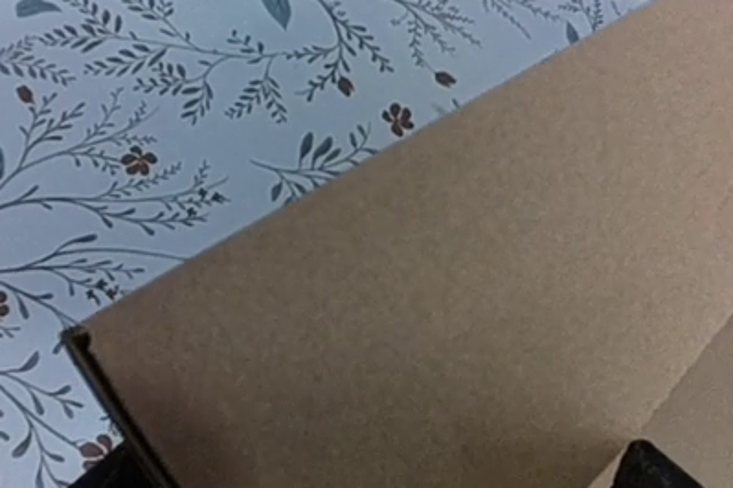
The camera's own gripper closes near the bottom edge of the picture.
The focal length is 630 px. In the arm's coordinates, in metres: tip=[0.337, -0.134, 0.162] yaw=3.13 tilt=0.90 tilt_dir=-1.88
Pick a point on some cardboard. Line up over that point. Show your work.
Cardboard: pixel (386, 391)
Spot straight below the gripper: (385, 484)
Error right in the picture ~ -0.004 m
Error up in the picture ~ 0.016 m
Picture right, in the arm's axes = (cos(yaw), sin(yaw)) = (cos(3.13), sin(3.13)) = (-1.000, 0.012)
Picture up, in the arm's axes = (-sin(yaw), cos(yaw)) = (-0.012, -1.000)
Move = error right * picture right + error up * picture up = -0.004 * (-1.000, 0.012) + 0.016 * (-0.012, -1.000) = (0.004, -0.016) m
New position = tip + move = (0.337, -0.134) + (0.004, -0.016) = (0.341, -0.150) m
Length of the move = sqrt(0.004**2 + (-0.016)**2) = 0.016 m
Lined up already (within 0.02 m)? 0.016 < 0.02, so yes
